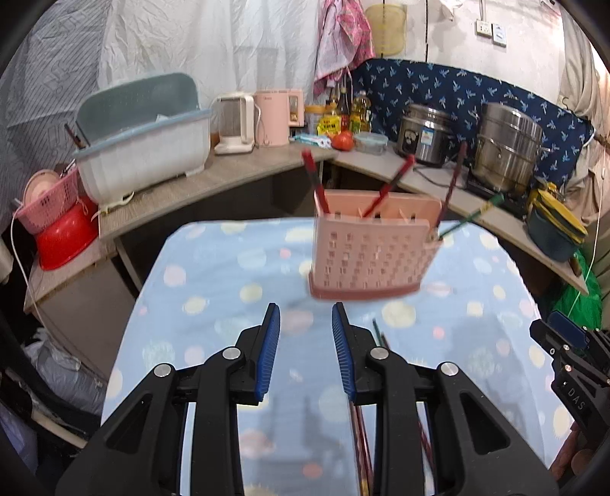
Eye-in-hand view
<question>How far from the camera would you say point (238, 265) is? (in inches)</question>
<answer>15.1</answer>
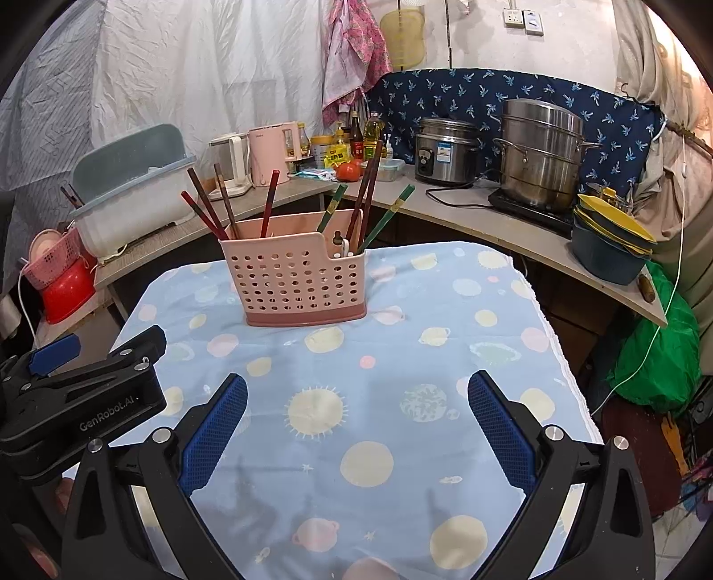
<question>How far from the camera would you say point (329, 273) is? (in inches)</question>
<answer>14.0</answer>
